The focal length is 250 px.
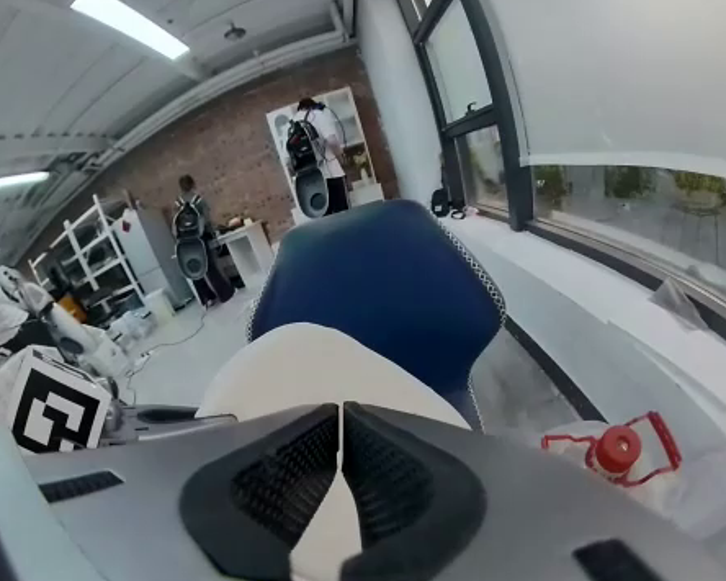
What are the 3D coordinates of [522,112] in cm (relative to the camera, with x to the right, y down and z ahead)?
(89.5, -95.7, 106.2)

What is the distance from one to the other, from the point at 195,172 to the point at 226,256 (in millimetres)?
1359

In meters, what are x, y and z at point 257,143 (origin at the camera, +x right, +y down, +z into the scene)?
(-1.429, -2.035, 2.915)

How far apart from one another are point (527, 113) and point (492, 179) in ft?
2.34

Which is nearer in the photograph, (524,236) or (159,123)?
(524,236)

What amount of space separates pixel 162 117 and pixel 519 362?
4.50 meters

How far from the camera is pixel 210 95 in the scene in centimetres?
239.2

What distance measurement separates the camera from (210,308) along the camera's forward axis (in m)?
2.88

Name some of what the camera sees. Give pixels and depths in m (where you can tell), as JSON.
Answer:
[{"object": "chair", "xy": [375, 279], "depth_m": 0.426}, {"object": "cushion", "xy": [301, 359]}]

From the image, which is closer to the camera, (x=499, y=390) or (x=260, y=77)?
(x=499, y=390)

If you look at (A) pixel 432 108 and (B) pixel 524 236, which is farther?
(A) pixel 432 108

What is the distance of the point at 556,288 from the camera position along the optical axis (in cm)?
81.7

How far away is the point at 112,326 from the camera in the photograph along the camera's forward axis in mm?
2332

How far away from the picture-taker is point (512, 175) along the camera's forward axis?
1.24 meters

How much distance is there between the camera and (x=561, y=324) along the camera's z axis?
0.82 meters

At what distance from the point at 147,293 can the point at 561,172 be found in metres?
4.87

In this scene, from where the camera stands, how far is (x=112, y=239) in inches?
102.88

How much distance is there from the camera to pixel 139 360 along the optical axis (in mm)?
2009
